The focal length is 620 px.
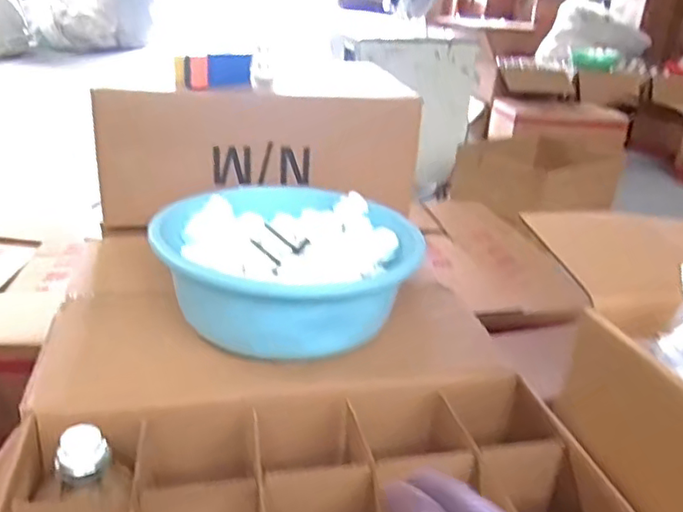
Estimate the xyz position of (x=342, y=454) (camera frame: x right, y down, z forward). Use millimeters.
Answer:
(1, 244, 758)

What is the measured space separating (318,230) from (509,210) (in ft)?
5.498

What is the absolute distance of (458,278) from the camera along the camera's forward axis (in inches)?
57.89

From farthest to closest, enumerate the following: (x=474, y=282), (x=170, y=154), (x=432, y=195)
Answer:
(x=432, y=195) > (x=474, y=282) > (x=170, y=154)

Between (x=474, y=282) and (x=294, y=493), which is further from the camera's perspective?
(x=474, y=282)

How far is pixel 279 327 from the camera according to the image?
0.764m

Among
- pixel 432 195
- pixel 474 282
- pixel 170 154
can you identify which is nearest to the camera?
pixel 170 154

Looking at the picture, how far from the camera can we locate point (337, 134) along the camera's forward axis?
1.102m

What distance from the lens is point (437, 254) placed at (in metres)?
1.547

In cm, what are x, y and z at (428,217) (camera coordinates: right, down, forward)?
(24.1, -10.8, 171.9)

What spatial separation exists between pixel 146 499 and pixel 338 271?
1.274 ft

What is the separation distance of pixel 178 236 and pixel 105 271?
132mm

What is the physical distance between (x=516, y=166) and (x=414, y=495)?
2.268 meters

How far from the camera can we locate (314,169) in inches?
44.36

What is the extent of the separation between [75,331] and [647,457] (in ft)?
2.210

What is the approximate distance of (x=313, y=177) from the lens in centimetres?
113.2

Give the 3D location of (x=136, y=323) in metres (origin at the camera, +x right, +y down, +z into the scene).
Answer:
(-0.274, 0.090, 0.825)

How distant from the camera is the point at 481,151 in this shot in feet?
7.737

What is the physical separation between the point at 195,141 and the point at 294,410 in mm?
530

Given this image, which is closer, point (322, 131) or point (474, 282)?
point (322, 131)

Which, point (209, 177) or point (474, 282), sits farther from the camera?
point (474, 282)

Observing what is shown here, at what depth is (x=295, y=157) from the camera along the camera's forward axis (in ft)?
3.650

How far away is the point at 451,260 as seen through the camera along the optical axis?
1.517 m
